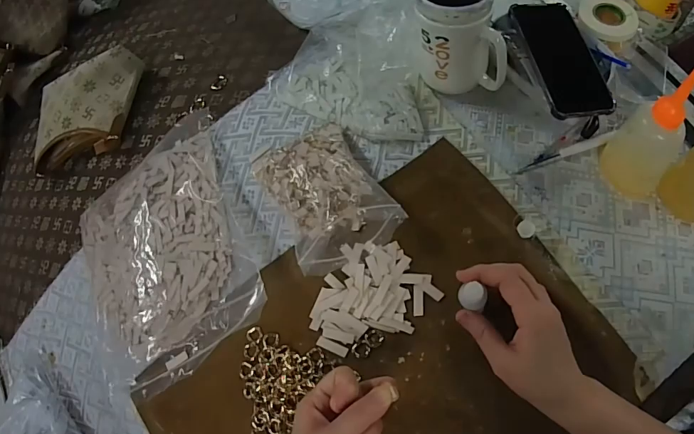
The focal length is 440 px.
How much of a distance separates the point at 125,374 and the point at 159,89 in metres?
0.420

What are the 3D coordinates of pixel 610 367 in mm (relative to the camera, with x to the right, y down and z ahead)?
(239, 135, 333)

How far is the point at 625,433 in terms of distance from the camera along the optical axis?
268 millimetres

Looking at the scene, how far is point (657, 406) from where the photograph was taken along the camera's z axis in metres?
0.310

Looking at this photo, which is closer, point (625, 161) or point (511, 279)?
point (511, 279)

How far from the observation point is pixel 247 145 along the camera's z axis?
20.91 inches

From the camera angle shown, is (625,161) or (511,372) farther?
(625,161)

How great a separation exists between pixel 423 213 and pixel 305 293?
5.58 inches

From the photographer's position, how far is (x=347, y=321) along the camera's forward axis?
40.1 cm

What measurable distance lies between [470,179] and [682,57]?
1.177 feet

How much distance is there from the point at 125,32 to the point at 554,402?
0.951 meters

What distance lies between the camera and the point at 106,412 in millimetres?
435

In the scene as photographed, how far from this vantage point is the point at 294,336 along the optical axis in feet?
1.340

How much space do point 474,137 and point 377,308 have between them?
216 millimetres

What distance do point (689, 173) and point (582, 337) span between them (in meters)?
0.197

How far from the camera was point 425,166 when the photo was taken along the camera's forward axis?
18.13 inches

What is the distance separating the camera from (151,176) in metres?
0.524

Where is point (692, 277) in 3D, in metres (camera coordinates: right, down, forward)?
(0.352, 0.051, 0.346)

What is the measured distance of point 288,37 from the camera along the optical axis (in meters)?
0.618

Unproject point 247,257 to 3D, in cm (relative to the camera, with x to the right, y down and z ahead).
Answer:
(-10.7, 4.1, 46.3)
